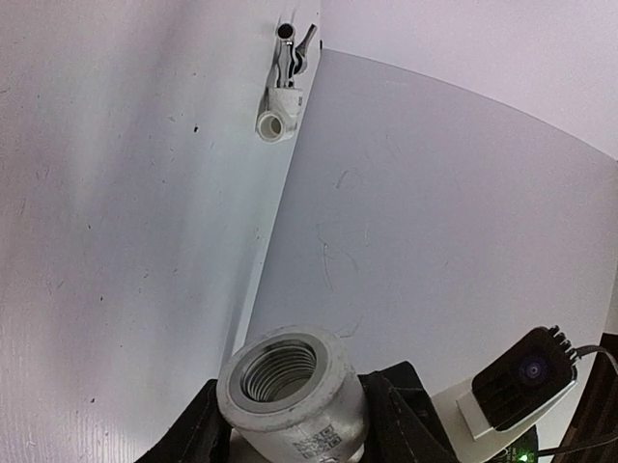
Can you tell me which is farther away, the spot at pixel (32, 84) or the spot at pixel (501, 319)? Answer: The spot at pixel (501, 319).
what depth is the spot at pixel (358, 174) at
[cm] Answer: About 68.5 centimeters.
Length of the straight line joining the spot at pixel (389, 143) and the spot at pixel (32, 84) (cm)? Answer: About 69.2 centimeters.
